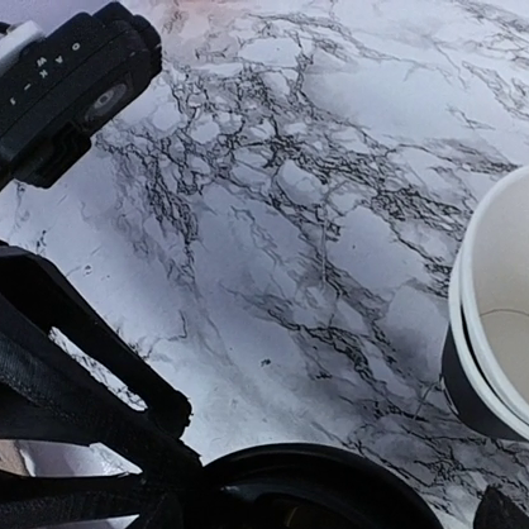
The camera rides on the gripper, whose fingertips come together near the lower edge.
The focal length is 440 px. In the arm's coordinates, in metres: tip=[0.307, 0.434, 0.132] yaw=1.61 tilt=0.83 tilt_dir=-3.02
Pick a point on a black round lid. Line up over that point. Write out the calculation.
Black round lid: at (314, 525)
Going straight down, the gripper lands at: (333, 516)
Offset right in the picture: about -0.005 m
Offset up in the picture: about -0.003 m
Picture right, in the arm's axes = (cos(yaw), sin(yaw)) = (cos(1.61), sin(1.61)) = (-0.039, 0.999)
Picture up, in the arm's axes = (-sin(yaw), cos(yaw)) = (-0.999, -0.039)
Move = offset right * picture right + offset up * picture up = -0.005 * (-0.039, 0.999) + (-0.003) * (-0.999, -0.039) = (0.003, -0.005) m
Goal = tip + move = (0.307, 0.434) + (0.003, -0.005) = (0.310, 0.429) m
Length of the move = sqrt(0.003^2 + (-0.005)^2) = 0.006 m
Already lined up (within 0.02 m)? 0.006 < 0.02, so yes
